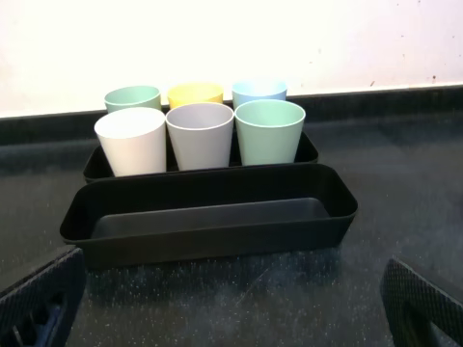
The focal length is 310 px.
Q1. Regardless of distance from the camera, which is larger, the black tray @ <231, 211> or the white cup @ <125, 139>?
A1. The black tray

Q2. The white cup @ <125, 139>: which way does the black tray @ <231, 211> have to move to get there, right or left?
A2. Left

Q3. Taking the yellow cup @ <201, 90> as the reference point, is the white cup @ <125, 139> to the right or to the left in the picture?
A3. Left

